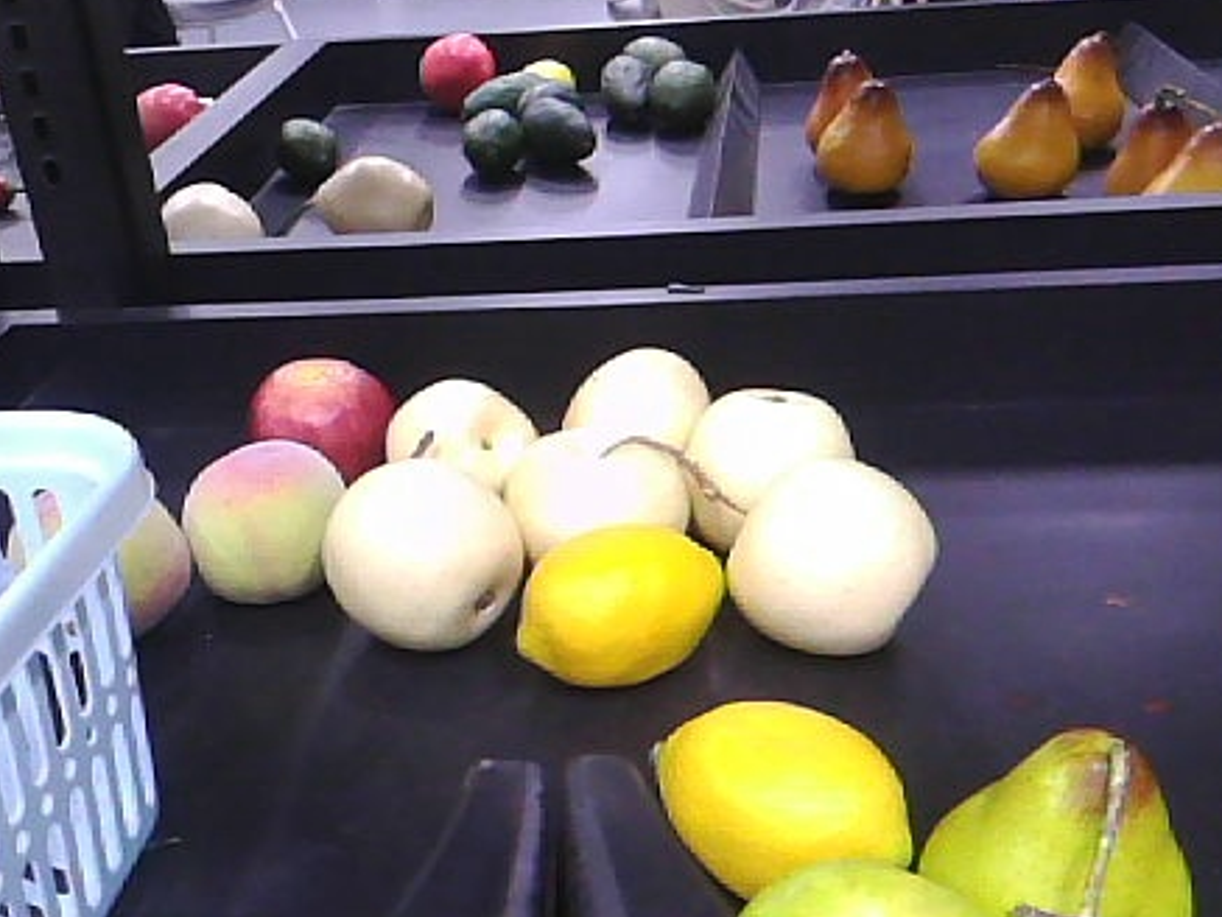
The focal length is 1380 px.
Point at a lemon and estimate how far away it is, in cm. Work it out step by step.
Pixel: (624, 596)
Opposite edges: (521, 605), (717, 605)
Apparent size = 717 - 521 = 196 px
True size ~ 8.1 cm
Depth = focal length * true size / apparent size = 1380 * 8.1 / 196 = 57.0 cm
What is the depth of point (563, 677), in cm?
56.9
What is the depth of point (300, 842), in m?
0.51
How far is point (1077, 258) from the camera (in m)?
0.86
